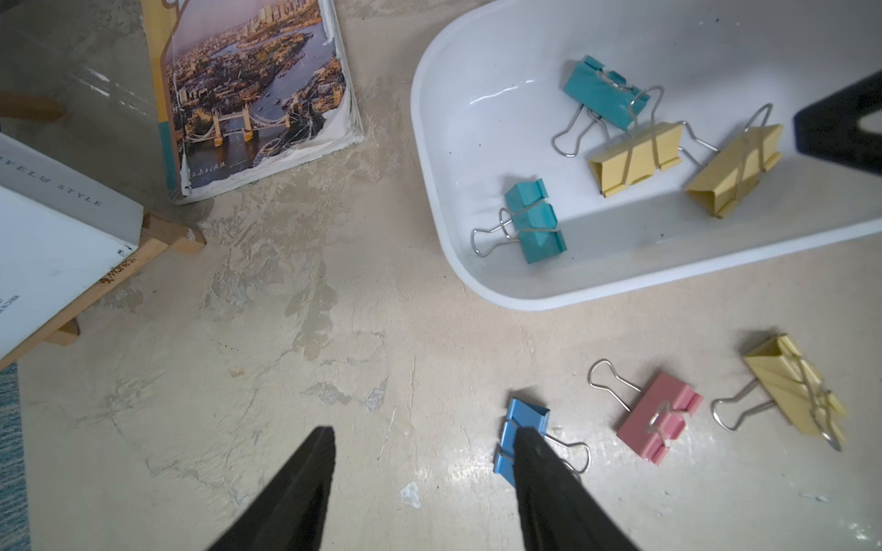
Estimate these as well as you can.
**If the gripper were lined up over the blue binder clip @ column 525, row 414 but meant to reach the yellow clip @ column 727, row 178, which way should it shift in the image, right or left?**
Right.

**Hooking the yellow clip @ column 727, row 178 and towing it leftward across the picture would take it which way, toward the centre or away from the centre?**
Toward the centre.

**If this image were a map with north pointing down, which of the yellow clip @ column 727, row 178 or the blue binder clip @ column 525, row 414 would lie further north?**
The blue binder clip.

